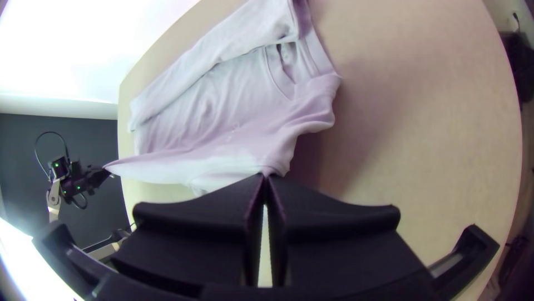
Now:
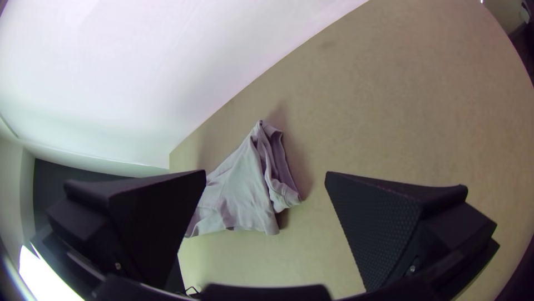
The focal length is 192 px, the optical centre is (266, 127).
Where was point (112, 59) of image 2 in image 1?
out of view
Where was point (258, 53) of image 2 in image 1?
out of view
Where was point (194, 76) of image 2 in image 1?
out of view
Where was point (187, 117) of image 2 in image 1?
[137, 40]
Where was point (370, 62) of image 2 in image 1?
out of view
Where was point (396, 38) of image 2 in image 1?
out of view
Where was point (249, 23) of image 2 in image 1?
out of view
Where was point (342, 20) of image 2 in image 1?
out of view
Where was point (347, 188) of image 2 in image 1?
on the gripper
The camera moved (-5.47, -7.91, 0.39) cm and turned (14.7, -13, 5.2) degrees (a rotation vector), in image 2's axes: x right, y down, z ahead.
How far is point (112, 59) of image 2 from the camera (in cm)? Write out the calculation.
Match in image 1: out of view, so can't triangulate
Estimated depth: about 32.2 cm
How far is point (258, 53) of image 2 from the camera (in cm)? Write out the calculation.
Match in image 1: out of view, so can't triangulate
Estimated depth: about 40.7 cm
